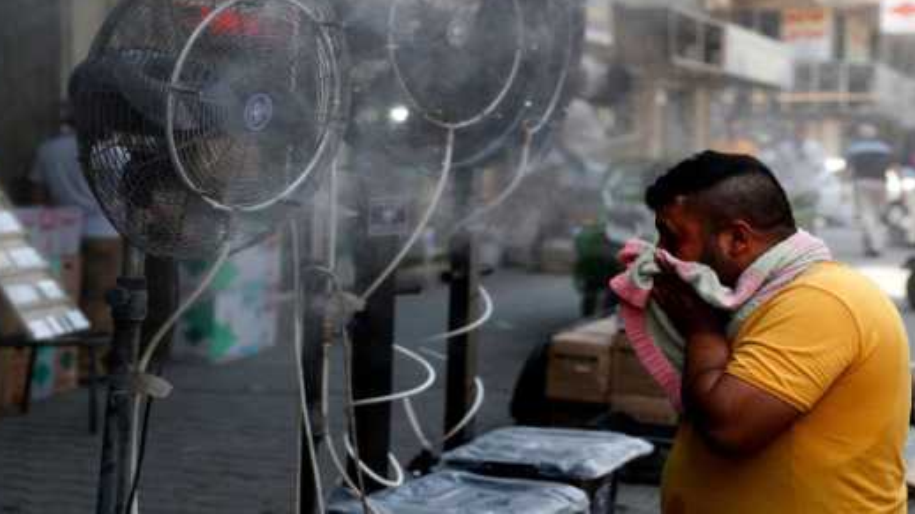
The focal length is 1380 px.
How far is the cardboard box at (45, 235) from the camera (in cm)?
717.2
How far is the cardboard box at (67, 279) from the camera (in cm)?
730.1
